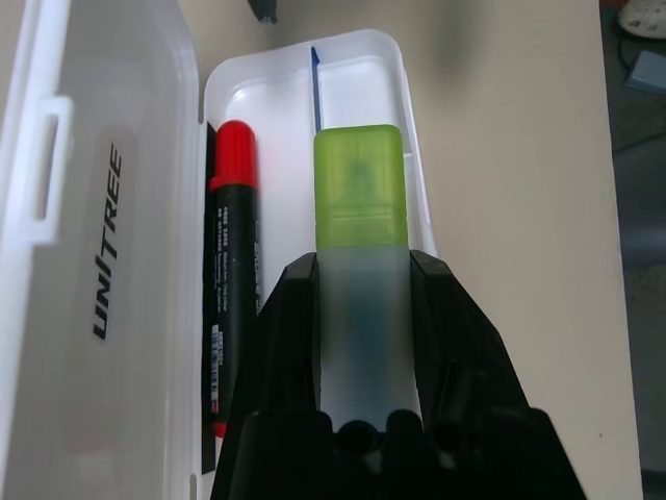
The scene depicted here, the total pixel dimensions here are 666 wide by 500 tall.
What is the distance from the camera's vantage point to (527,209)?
0.501ft

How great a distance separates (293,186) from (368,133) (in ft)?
0.213

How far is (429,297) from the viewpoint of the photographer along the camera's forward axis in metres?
0.090

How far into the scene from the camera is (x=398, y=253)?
4.11 inches

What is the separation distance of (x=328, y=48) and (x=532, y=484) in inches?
7.05

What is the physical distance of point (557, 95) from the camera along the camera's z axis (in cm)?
16.4

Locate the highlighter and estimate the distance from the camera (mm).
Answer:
(358, 219), 107 mm

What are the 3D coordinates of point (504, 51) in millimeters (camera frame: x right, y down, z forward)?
(75, -86, 174)

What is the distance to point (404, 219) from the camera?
0.108 metres

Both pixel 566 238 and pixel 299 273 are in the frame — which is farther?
pixel 566 238

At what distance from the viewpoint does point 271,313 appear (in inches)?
3.47

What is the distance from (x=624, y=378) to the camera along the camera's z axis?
13.0 centimetres

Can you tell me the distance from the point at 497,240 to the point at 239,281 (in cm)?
9.7

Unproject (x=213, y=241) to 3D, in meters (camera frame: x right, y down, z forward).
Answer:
(-0.045, -0.004, 0.157)

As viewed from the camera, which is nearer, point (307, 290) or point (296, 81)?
point (307, 290)

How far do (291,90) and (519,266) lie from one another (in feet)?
0.399

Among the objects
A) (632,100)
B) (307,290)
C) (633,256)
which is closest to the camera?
(307,290)

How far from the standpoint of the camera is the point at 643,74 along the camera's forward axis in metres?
0.900
